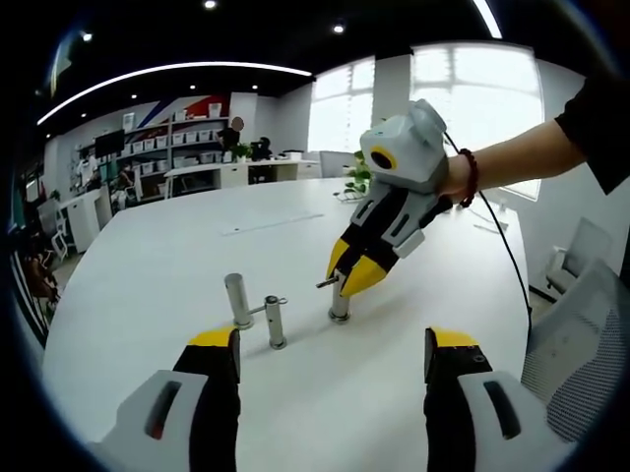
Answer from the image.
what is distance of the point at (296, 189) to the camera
It's 94.5 cm away.

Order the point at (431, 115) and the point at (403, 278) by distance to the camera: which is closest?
The point at (431, 115), I think.

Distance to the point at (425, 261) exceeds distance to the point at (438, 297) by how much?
Approximately 10.5 cm.

